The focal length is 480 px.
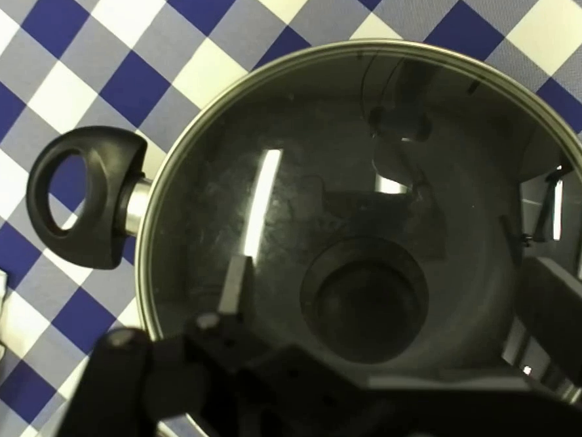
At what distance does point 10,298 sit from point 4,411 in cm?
10.4

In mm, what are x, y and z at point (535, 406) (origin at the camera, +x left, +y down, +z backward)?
(-47, 36, -91)

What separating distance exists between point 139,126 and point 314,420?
341 millimetres

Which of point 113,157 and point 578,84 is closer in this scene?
point 113,157

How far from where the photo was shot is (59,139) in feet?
0.89

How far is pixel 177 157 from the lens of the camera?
26.1cm

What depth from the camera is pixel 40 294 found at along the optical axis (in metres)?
0.41

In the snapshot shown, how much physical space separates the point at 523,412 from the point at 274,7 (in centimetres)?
33.1

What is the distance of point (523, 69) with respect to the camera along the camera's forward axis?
33.6 cm

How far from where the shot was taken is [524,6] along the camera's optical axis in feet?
1.08

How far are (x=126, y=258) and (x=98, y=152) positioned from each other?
145 millimetres

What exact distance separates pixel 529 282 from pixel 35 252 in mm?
388

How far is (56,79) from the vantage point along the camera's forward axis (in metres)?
0.39

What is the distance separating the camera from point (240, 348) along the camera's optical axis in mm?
107

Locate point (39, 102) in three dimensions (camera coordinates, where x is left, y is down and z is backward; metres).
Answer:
(0.203, -0.093, -0.390)

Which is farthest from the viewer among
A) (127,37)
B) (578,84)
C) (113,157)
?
(127,37)

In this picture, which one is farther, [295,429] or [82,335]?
[82,335]

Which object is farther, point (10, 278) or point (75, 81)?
point (10, 278)

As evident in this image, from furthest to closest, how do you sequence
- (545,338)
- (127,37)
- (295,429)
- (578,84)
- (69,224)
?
(69,224)
(127,37)
(578,84)
(545,338)
(295,429)

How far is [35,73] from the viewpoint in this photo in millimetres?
387

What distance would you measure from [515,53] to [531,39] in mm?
13

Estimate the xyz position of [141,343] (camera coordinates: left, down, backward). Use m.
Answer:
(0.033, 0.028, -0.107)

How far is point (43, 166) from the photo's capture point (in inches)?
10.71
